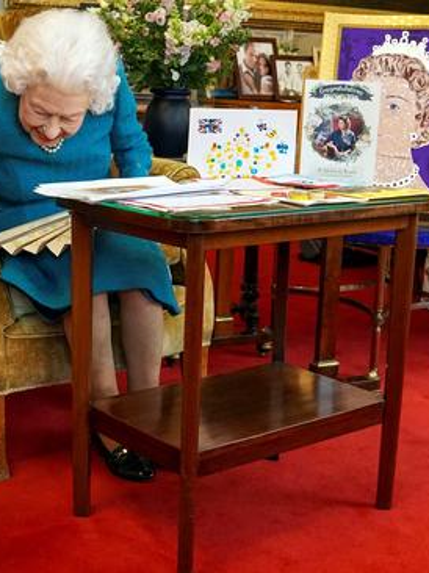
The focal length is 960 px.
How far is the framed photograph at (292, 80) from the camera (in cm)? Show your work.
Edges: (294, 55), (294, 100)
Real span ≈ 23.6 cm
Span in the image = 100 − 55 = 45 px
Distance from the camera = focal length × real span ÷ span in the image = 960 × 23.6 ÷ 45 = 503.5 cm
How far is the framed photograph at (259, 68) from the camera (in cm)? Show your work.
Edges: (256, 38), (256, 98)
Real span ≈ 32.2 cm
Span in the image = 98 − 38 = 60 px
Distance from the camera = focal length × real span ÷ span in the image = 960 × 32.2 ÷ 60 = 515.2 cm
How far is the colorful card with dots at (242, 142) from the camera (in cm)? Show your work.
Edges: (187, 143), (296, 146)
Real span ≈ 28.6 cm
Span in the image = √((296 − 187)² + (146 − 143)²) = 109 px
Distance from the camera = focal length × real span ÷ span in the image = 960 × 28.6 ÷ 109 = 251.9 cm
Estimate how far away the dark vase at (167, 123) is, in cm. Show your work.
Edges: (170, 87), (164, 157)
Real span ≈ 22.8 cm
Span in the image = √((170 − 164)² + (157 − 87)²) = 70 px
Distance from the camera = focal length × real span ÷ span in the image = 960 × 22.8 ÷ 70 = 312.7 cm
